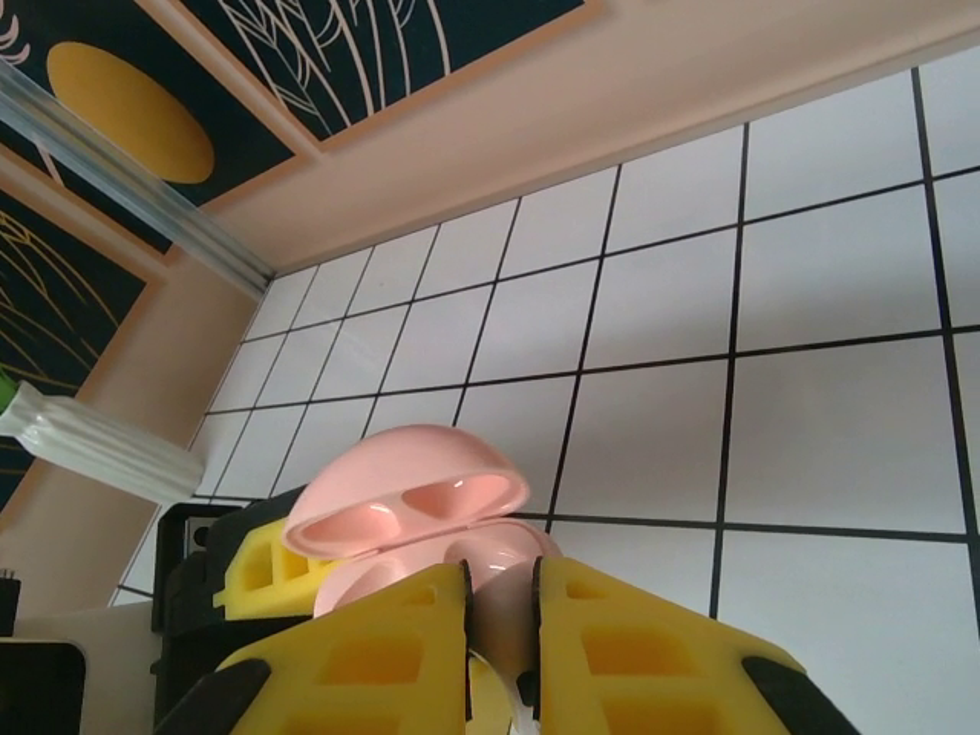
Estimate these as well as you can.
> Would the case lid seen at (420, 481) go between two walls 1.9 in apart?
yes
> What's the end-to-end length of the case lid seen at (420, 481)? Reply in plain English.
Judging from the image, the case lid seen at (420, 481) is about 1.7 in long.
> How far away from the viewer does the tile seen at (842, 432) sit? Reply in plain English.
The z-distance from the camera to the tile seen at (842, 432) is 11.4 in.
